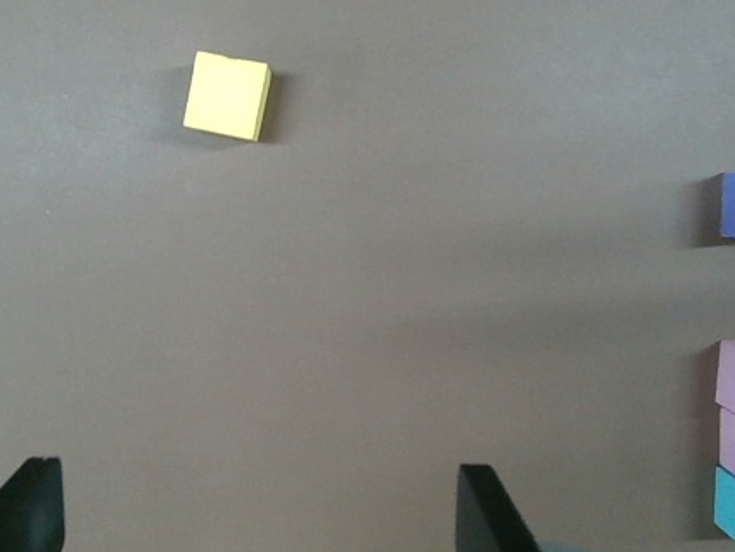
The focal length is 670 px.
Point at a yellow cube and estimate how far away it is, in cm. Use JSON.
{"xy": [225, 104], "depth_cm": 55.4}
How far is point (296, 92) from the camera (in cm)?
60.9
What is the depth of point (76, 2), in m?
0.600
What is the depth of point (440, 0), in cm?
59.9
